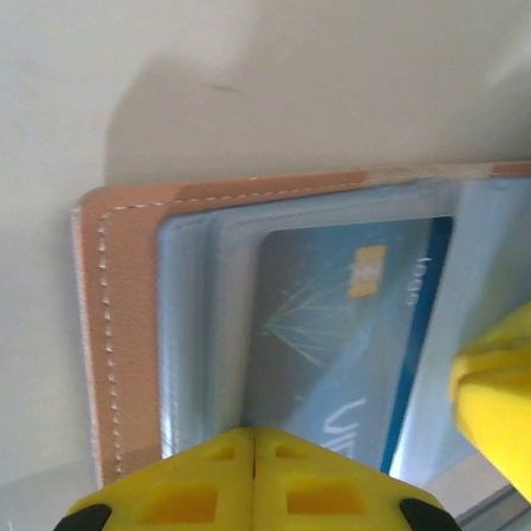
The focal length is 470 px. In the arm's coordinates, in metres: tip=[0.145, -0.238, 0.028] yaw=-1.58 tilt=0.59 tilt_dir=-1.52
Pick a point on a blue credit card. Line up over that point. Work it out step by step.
Blue credit card: at (345, 292)
Where the gripper would land: (221, 415)
Offset right in the picture ≈ 0.024 m
Offset up in the picture ≈ 0.028 m
Picture right, in the arm's axes = (cos(yaw), sin(yaw)) = (cos(-1.58), sin(-1.58)) = (-0.009, -1.000)
Picture up, in the arm's axes = (-sin(yaw), cos(yaw)) = (1.000, -0.009)
Move = offset right · picture right + offset up · picture up = 0.024 · (-0.009, -1.000) + 0.028 · (1.000, -0.009) = (0.028, -0.024) m
New position = tip + move = (0.145, -0.238) + (0.028, -0.024) = (0.173, -0.262) m
Length of the move = √(0.028² + (-0.024)²) = 0.037 m
Lined up before the move (within 0.02 m)? 0.037 ≥ 0.02, so no
